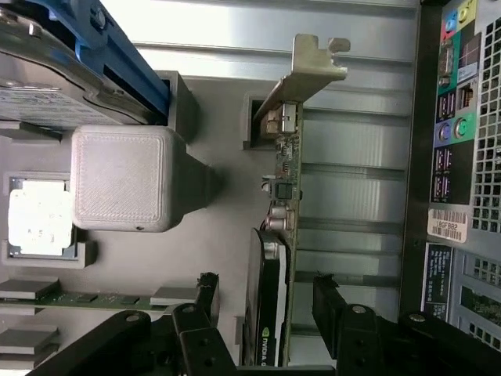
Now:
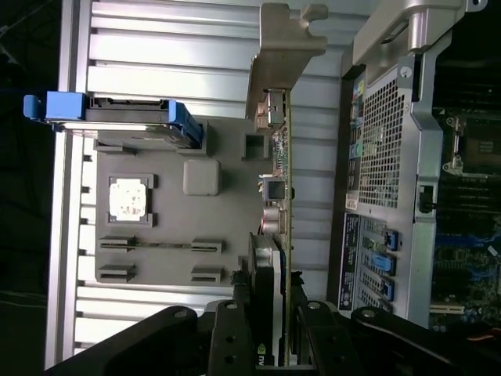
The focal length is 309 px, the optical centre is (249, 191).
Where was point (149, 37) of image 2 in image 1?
out of view
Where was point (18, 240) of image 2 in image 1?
out of view
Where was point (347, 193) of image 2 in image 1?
[431, 209]
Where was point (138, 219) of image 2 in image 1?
[59, 253]
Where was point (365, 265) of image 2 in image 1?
hidden
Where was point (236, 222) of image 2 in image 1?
[234, 256]
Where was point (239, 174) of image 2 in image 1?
[237, 174]
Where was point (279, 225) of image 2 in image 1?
moved
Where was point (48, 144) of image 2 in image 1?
hidden
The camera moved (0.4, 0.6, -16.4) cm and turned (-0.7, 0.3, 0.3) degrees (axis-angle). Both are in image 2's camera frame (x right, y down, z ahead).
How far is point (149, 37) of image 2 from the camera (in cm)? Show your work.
Match in image 1: out of view, so can't triangulate
Depth ≈ 38.4 cm
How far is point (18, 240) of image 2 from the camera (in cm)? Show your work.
Match in image 1: out of view, so can't triangulate
Depth ≈ 123.4 cm
